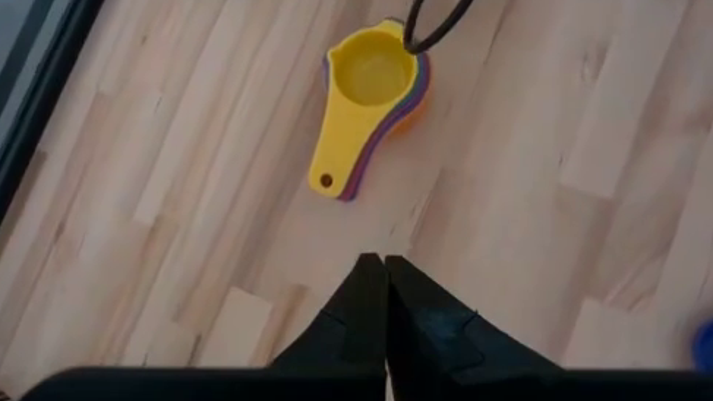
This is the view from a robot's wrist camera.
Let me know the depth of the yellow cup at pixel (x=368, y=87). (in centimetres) 36.4
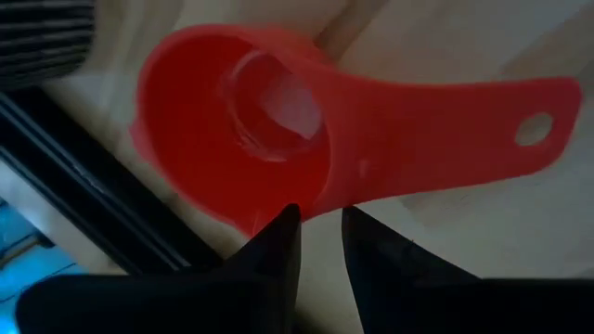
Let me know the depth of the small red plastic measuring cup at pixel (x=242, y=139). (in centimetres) 14.3
